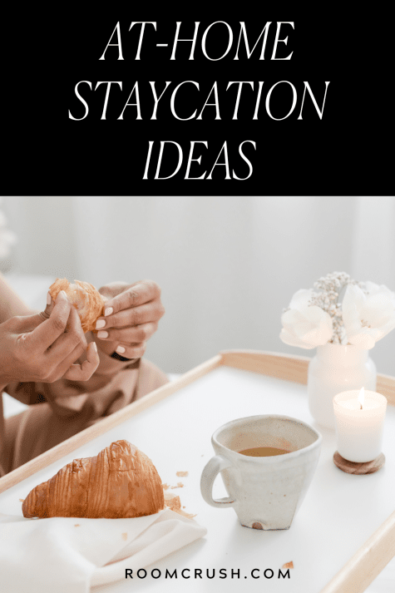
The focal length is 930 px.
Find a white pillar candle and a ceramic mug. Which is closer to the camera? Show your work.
White pillar candle: pixel (359, 424), depth ≈ 105.2 cm
Ceramic mug: pixel (263, 475), depth ≈ 92.1 cm
Depths: 92.1 < 105.2
Closer: ceramic mug
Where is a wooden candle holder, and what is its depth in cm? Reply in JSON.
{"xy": [358, 466], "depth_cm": 106.0}
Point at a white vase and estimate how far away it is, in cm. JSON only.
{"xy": [337, 378], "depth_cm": 115.8}
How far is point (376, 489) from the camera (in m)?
1.026
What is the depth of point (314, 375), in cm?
117.4
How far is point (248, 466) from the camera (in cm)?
92.0
